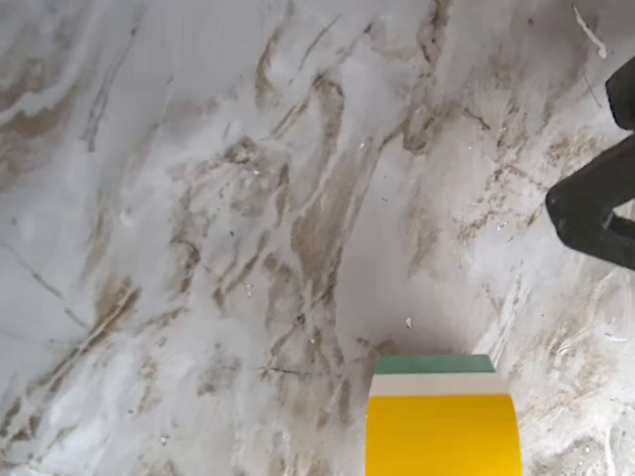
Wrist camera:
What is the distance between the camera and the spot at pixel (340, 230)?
Close to 9.3 inches.

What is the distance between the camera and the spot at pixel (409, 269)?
Close to 9.1 inches.

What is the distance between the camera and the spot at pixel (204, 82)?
Close to 9.5 inches.

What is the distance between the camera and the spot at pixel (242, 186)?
Close to 9.5 inches.

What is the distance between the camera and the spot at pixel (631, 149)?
Close to 5.0 inches.

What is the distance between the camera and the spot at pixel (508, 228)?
Close to 8.9 inches.

